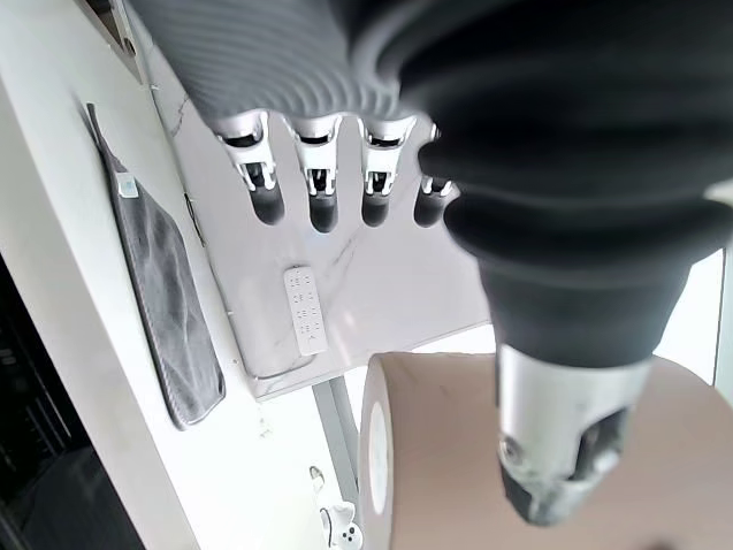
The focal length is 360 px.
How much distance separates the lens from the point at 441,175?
0.066 meters

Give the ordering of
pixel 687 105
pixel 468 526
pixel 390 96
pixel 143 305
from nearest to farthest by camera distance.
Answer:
pixel 687 105, pixel 390 96, pixel 468 526, pixel 143 305

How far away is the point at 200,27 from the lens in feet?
0.220

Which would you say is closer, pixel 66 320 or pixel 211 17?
pixel 211 17

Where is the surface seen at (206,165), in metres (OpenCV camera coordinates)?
(-0.328, -0.223, 0.745)

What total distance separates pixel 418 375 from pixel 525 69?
0.090 m

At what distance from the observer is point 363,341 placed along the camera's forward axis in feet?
2.965

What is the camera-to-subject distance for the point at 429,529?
3.98 inches

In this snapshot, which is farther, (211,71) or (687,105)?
(211,71)

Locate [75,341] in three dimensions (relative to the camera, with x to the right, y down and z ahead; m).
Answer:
(-0.198, 0.045, 0.240)

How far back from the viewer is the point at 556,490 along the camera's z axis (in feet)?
0.213

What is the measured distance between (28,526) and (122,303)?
20.6cm

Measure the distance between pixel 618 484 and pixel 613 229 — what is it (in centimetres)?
6.4

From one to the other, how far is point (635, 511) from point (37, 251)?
1.044 feet

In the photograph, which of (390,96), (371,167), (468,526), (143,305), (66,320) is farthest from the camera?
(143,305)

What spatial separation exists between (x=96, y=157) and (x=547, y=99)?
0.394m

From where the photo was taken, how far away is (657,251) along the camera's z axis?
52 mm

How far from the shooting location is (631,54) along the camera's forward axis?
0.043 meters

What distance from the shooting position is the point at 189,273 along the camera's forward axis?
505 millimetres

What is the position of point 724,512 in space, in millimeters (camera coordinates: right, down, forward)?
(84, 56, 76)

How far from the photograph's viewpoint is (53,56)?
29.7 cm

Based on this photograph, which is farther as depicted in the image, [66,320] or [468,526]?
[66,320]

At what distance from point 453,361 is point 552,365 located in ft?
0.201
